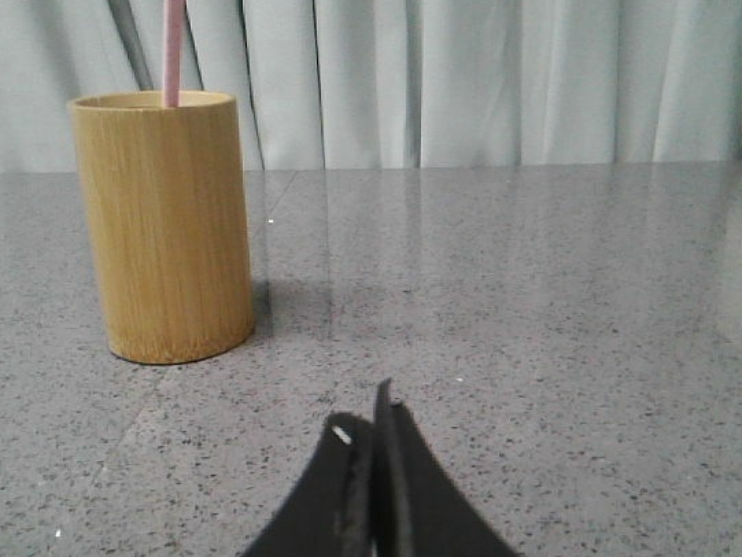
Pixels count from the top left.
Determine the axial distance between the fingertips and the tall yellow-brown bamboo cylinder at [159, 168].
~21.3 cm
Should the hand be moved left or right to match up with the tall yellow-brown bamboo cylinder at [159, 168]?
left
